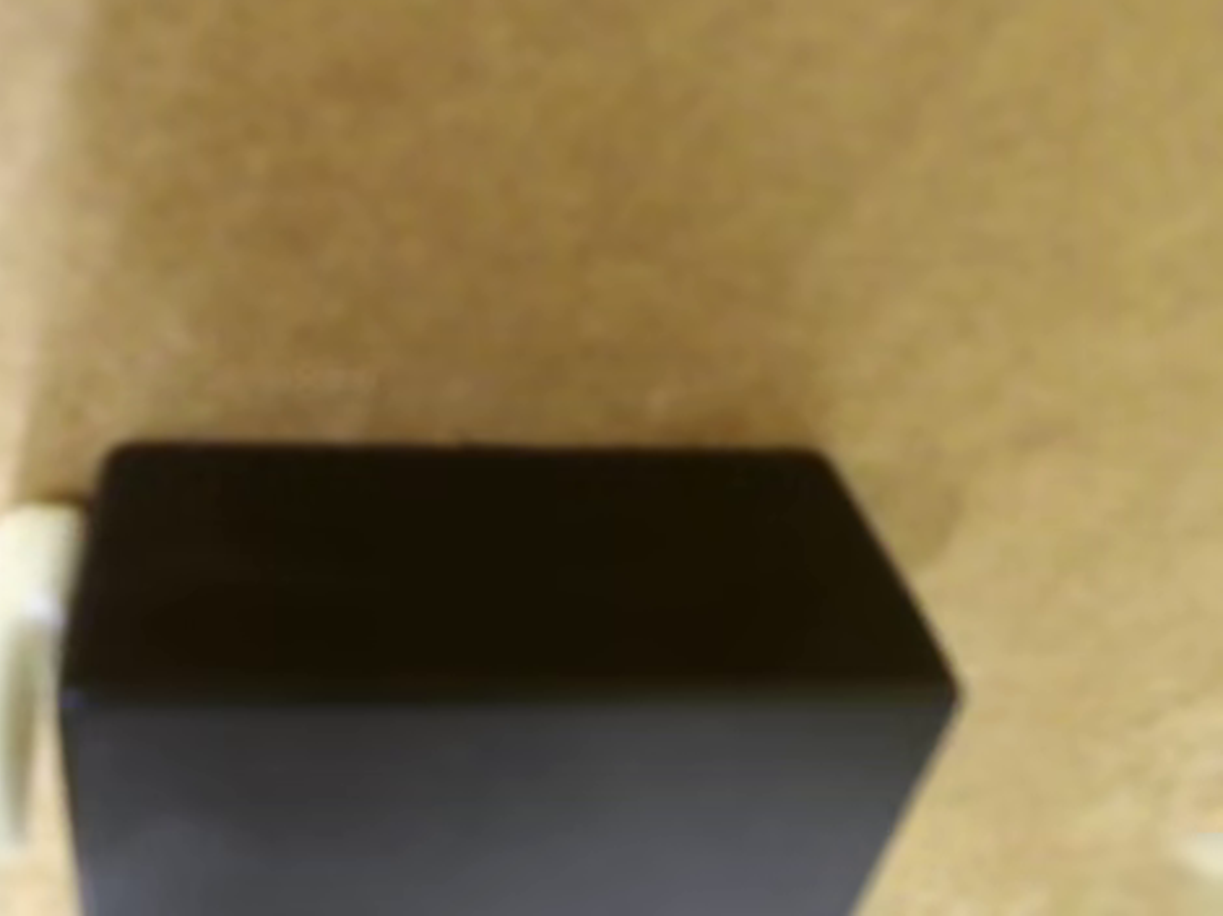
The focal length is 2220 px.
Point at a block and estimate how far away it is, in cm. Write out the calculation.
Position in the image: (495, 680)
Endpoints: (63, 680), (953, 680)
Apparent size = 953 - 63 = 890 px
Actual size: about 3.9 cm
Depth = focal length * actual size / apparent size = 2220 * 3.9 / 890 = 9.7 cm
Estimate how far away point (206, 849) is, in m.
0.10
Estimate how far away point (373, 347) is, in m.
0.10
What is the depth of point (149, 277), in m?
0.10
